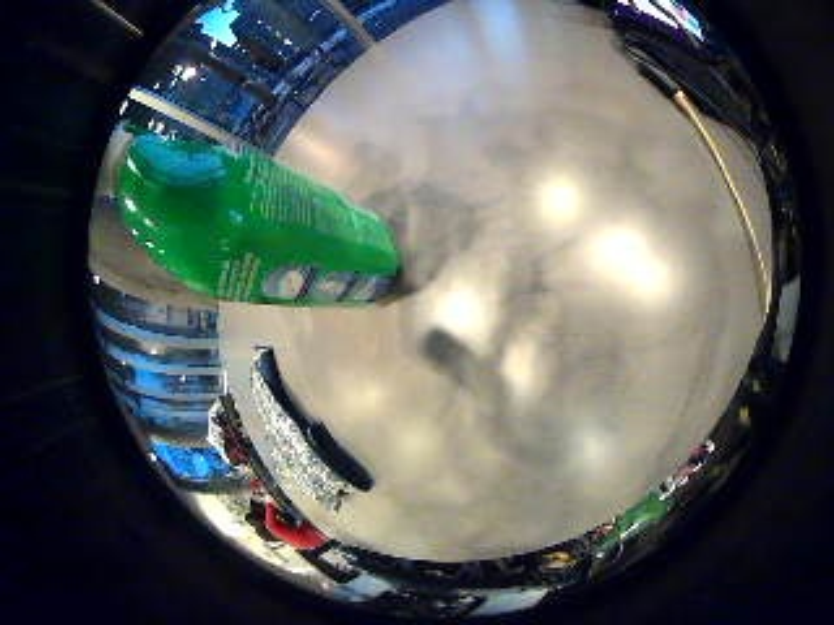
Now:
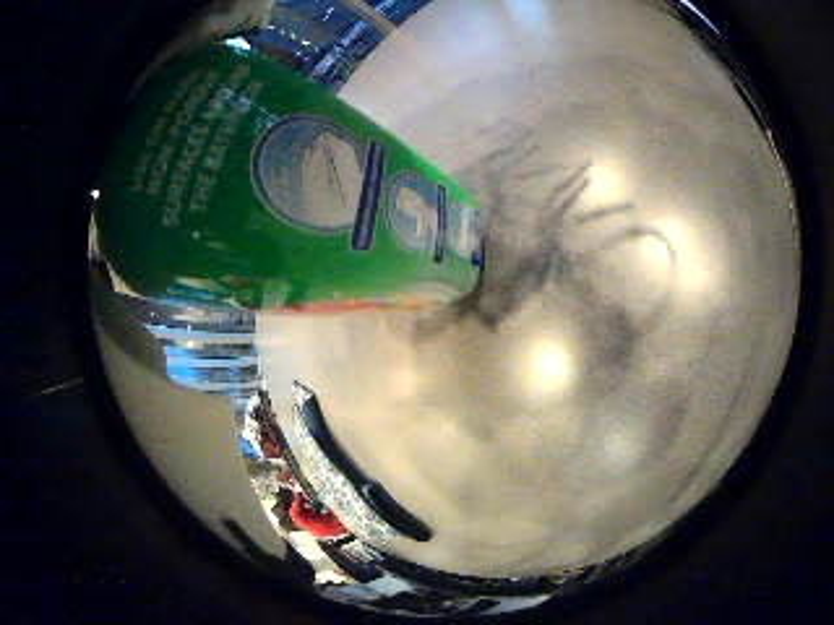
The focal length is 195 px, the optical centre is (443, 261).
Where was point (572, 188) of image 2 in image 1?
[441, 160]
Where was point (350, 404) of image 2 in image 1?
[301, 338]
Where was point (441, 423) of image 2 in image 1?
[365, 318]
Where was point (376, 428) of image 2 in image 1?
[320, 350]
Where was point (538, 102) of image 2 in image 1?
[436, 116]
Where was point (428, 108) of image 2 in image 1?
[376, 120]
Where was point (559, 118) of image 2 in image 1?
[445, 124]
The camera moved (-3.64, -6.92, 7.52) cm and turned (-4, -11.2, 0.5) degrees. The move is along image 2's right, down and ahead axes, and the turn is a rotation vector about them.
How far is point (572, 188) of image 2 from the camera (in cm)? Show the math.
In image 1: (441, 160)
Lens distortion: too large to triangulate
Depth by eye ~ 8.6 cm
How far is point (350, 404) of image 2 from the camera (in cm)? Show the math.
In image 1: (301, 338)
Lens distortion: too large to triangulate
Depth by eye ~ 16.7 cm
